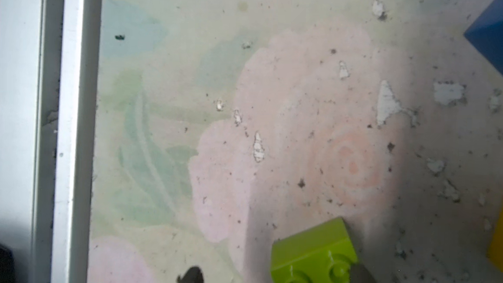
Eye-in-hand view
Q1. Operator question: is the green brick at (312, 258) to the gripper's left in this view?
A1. No.

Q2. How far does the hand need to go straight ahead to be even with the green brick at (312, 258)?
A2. 8 millimeters.

